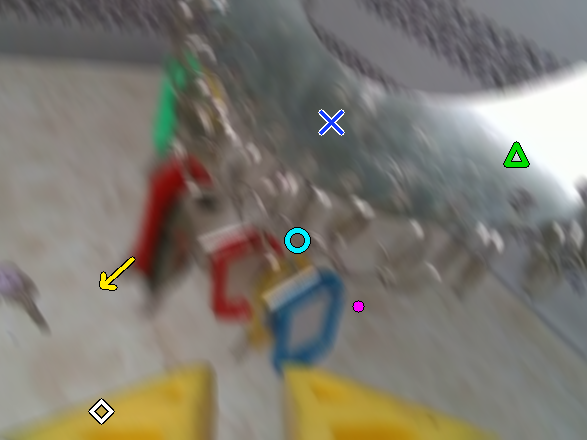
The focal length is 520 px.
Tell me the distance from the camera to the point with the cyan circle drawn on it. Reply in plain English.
Estimated at 117 millimetres.
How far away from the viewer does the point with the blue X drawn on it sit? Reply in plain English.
119 millimetres from the camera.
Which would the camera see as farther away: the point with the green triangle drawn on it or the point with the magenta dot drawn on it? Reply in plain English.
It's the point with the magenta dot drawn on it.
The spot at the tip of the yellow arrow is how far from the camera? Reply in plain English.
It's 405 millimetres away.
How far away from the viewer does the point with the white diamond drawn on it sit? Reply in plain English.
72 millimetres.
